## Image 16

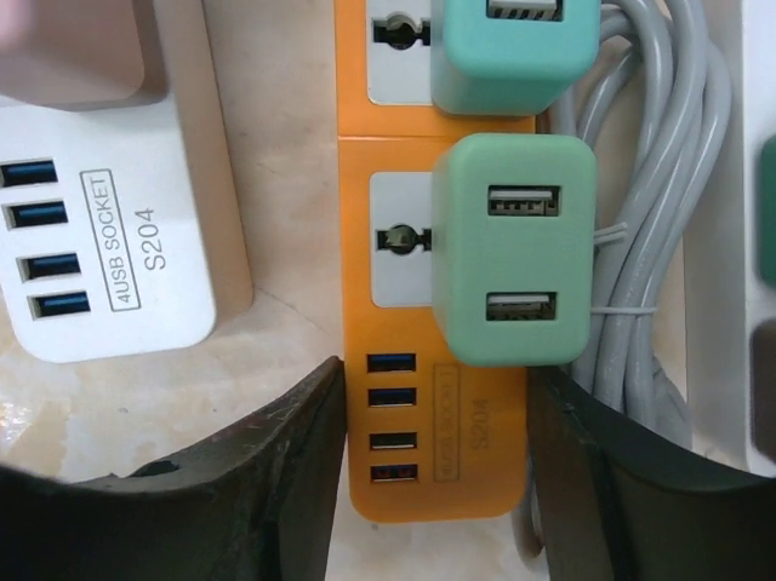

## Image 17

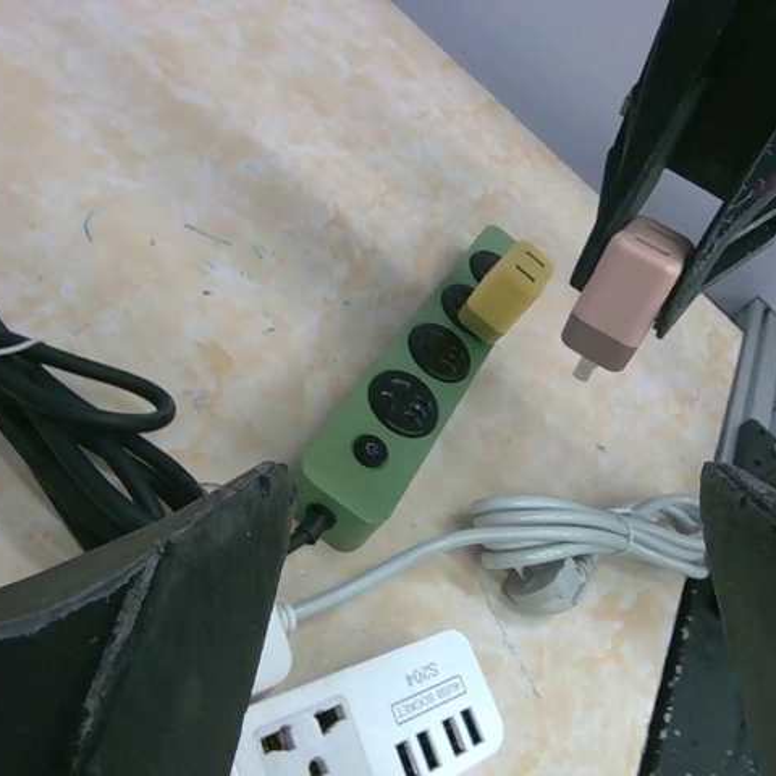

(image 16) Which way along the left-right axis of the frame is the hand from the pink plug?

Right

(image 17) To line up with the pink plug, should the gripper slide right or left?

Right

